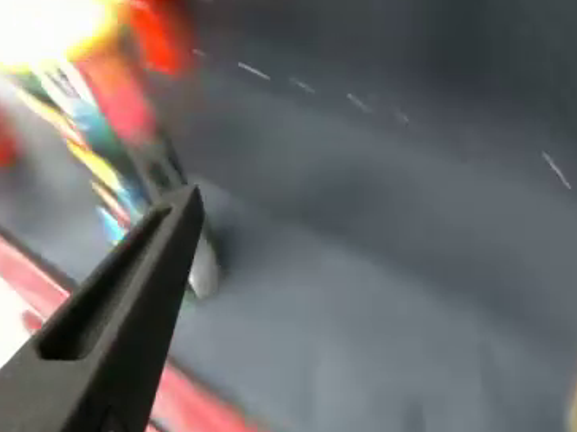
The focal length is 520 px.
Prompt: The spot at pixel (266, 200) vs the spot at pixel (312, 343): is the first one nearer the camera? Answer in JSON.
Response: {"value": false}

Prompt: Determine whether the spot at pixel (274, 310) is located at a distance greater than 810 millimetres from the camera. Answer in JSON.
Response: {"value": false}

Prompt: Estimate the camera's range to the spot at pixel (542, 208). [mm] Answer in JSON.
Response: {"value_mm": 413}

